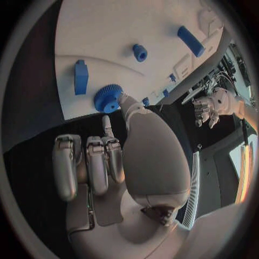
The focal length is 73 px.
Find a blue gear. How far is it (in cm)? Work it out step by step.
Pixel: (107, 98)
Edge pixels: (108, 85), (108, 112)
Span in the image = 112 − 85 = 27 px
True span ≈ 4.5 cm
Distance from the camera = focal length × true span ÷ span in the image = 73 × 4.5 ÷ 27 = 12.2 cm
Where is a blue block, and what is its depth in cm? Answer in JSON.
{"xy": [81, 77], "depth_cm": 5.1}
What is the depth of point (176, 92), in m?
0.354
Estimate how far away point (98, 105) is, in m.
0.123
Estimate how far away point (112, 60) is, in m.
0.066
